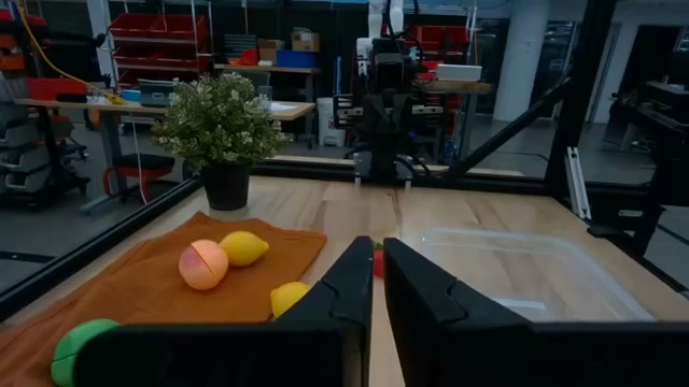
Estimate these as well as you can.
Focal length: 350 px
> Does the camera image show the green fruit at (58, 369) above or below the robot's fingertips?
below
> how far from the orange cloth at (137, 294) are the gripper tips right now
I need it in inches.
13.4 inches
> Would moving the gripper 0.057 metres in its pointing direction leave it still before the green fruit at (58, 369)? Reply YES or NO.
YES
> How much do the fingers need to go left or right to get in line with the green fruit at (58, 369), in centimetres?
left: 21.6 centimetres
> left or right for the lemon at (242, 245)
left
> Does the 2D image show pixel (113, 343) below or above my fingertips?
below
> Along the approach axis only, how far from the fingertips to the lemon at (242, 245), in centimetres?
28.0 centimetres
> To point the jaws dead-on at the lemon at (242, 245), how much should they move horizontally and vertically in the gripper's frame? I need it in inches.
left: 5.4 inches and down: 5.7 inches
